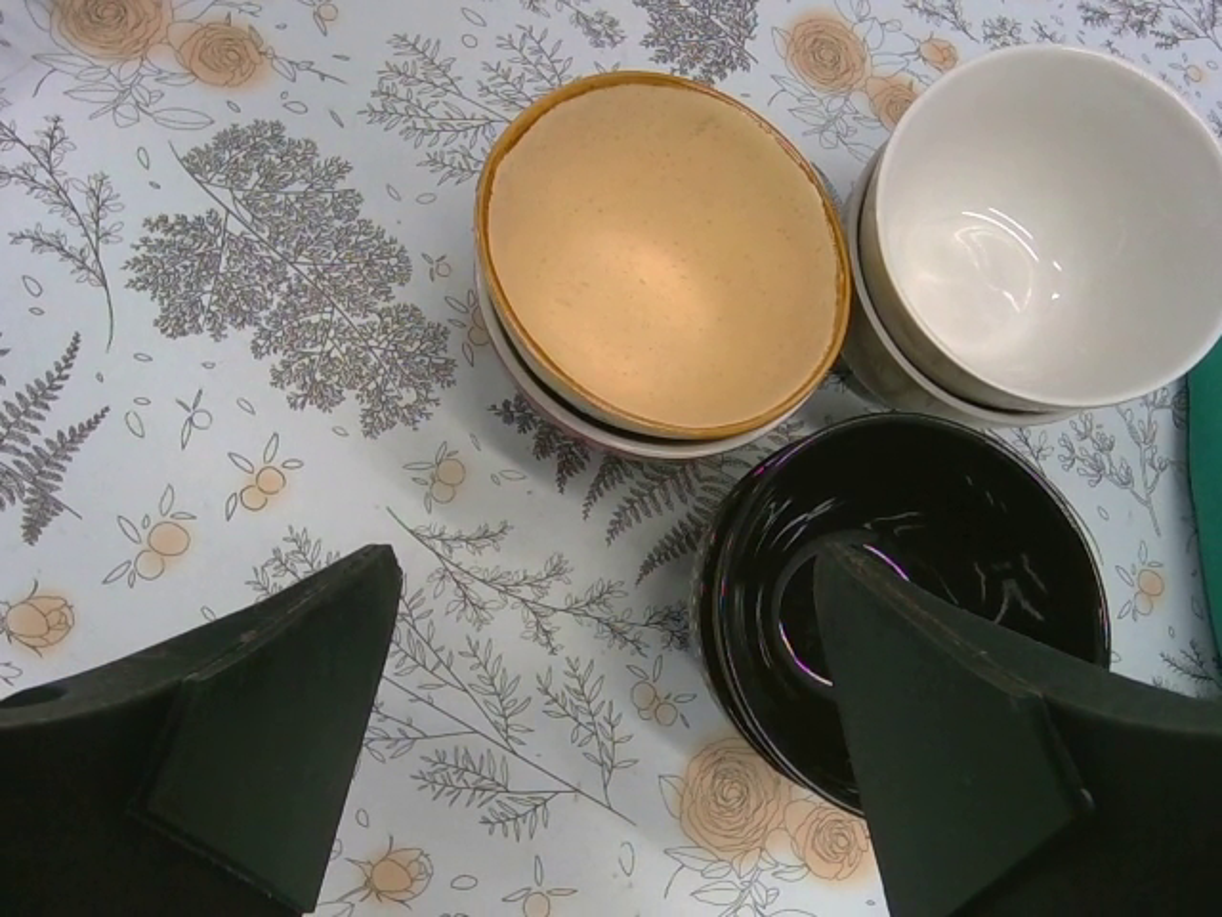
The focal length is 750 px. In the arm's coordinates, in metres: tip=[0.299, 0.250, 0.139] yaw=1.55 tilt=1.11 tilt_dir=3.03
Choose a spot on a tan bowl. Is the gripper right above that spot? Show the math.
Tan bowl: pixel (659, 243)
Where the gripper would land: (547, 597)
Gap right in the picture ≈ 0.025 m
Gap up in the picture ≈ 0.101 m
Picture right, in the arm's axes = (cos(yaw), sin(yaw)) = (cos(1.55), sin(1.55)) = (0.021, 1.000)
Picture up, in the arm's axes = (-sin(yaw), cos(yaw)) = (-1.000, 0.021)
Move = gap right × picture right + gap up × picture up = 0.025 × (0.021, 1.000) + 0.101 × (-1.000, 0.021) = (-0.100, 0.027) m
New position = tip + move = (0.299, 0.250) + (-0.100, 0.027) = (0.199, 0.277) m
Length of the move = √((-0.100)² + 0.027²) = 0.104 m
Lined up (within 0.02 m)? 0.104 ≥ 0.02, so no
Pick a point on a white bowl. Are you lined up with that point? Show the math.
White bowl: pixel (1041, 220)
Where the gripper would land: (547, 597)
Gap right in the picture ≈ 0.169 m
Gap up in the picture ≈ 0.134 m
Picture right, in the arm's axes = (cos(yaw), sin(yaw)) = (cos(1.55), sin(1.55)) = (0.021, 1.000)
Picture up, in the arm's axes = (-sin(yaw), cos(yaw)) = (-1.000, 0.021)
Move = gap right × picture right + gap up × picture up = 0.169 × (0.021, 1.000) + 0.134 × (-1.000, 0.021) = (-0.130, 0.172) m
New position = tip + move = (0.299, 0.250) + (-0.130, 0.172) = (0.169, 0.422) m
Length of the move = √((-0.130)² + 0.172²) = 0.216 m
Lined up (within 0.02 m)? 0.216 ≥ 0.02, so no
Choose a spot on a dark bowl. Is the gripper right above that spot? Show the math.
Dark bowl: pixel (923, 491)
Where the gripper would land: (547, 597)
Gap right in the picture ≈ 0.112 m
Gap up in the picture ≈ 0.031 m
Picture right, in the arm's axes = (cos(yaw), sin(yaw)) = (cos(1.55), sin(1.55)) = (0.021, 1.000)
Picture up, in the arm's axes = (-sin(yaw), cos(yaw)) = (-1.000, 0.021)
Move = gap right × picture right + gap up × picture up = 0.112 × (0.021, 1.000) + 0.031 × (-1.000, 0.021) = (-0.029, 0.113) m
New position = tip + move = (0.299, 0.250) + (-0.029, 0.113) = (0.270, 0.363) m
Length of the move = √((-0.029)² + 0.113²) = 0.117 m
Lined up (within 0.02 m)? 0.117 ≥ 0.02, so no
